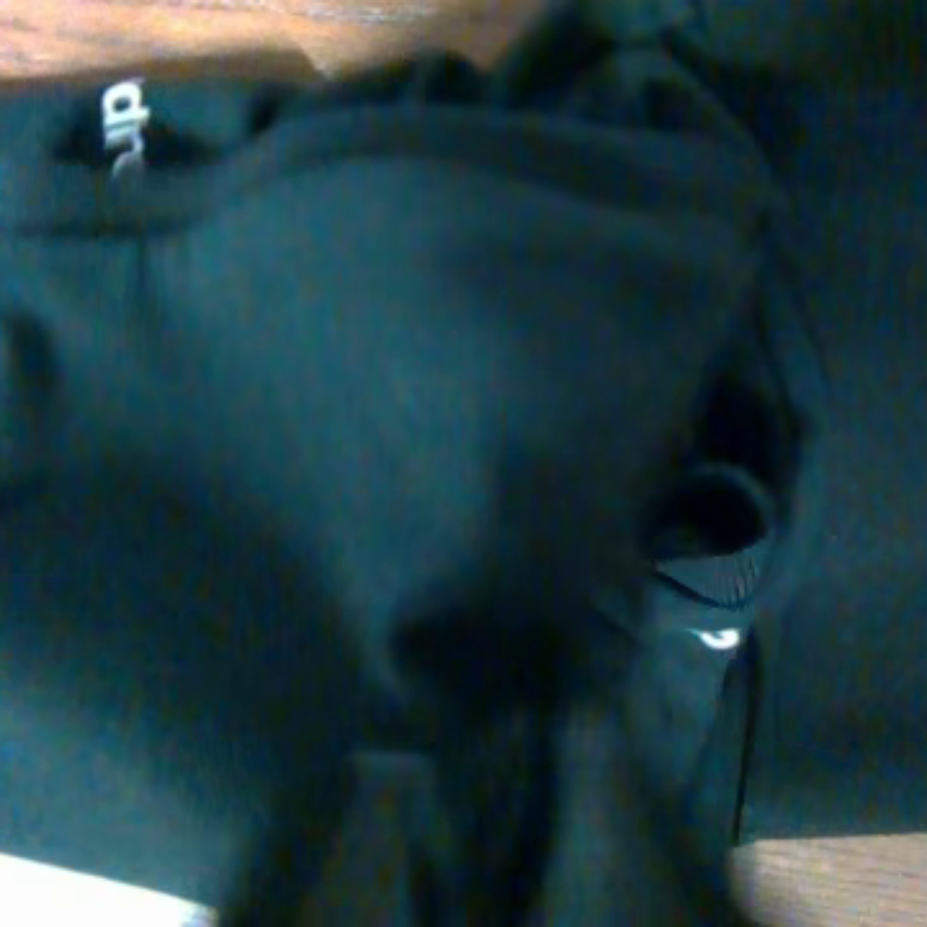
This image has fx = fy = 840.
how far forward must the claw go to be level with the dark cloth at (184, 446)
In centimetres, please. Around 9.5 centimetres.
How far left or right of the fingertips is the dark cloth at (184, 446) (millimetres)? 70 millimetres left.
